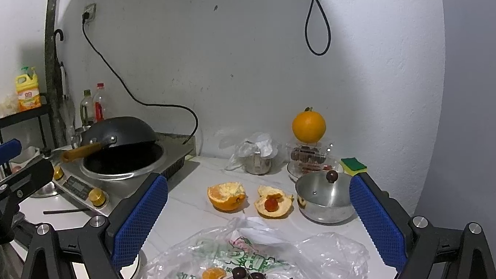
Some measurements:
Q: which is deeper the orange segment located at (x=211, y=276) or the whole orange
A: The whole orange.
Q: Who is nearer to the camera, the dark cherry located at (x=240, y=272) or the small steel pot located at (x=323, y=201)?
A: The dark cherry.
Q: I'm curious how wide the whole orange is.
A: 9.0 centimetres.
